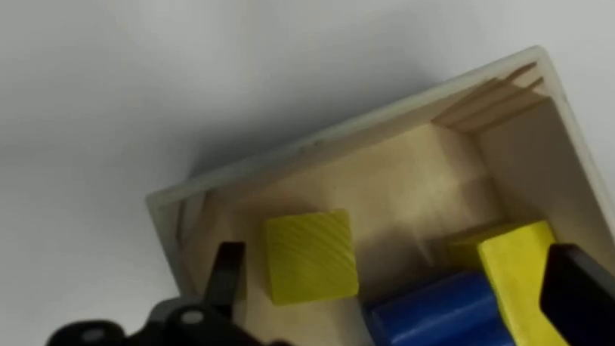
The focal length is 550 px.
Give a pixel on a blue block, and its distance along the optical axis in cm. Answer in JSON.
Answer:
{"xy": [443, 333], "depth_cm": 19.0}

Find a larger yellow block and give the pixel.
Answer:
[533,302]

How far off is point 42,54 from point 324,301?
0.150 metres

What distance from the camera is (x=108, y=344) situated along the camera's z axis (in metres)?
0.102

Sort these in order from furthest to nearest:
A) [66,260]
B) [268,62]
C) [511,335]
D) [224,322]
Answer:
[268,62], [66,260], [511,335], [224,322]

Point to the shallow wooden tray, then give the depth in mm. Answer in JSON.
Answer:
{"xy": [529, 160], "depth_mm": 200}

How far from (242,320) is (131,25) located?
14.3 cm

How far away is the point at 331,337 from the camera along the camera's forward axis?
213 millimetres

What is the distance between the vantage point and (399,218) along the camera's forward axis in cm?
22.5

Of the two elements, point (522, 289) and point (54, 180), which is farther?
point (54, 180)

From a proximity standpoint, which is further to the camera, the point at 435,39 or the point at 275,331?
the point at 435,39

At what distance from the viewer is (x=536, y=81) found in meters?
0.178

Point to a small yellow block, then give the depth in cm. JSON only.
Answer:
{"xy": [313, 257], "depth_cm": 19.2}

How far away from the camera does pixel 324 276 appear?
191 mm

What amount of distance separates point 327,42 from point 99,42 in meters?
0.094

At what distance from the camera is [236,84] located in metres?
0.231

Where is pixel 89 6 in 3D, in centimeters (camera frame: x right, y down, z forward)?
(-8.9, -6.8, 22.7)

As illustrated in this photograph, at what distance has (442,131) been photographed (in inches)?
9.22

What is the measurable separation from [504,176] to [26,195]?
0.616 feet

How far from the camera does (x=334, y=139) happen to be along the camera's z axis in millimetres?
175

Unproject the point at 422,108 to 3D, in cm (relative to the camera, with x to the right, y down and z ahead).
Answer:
(3.8, -2.1, 18.8)
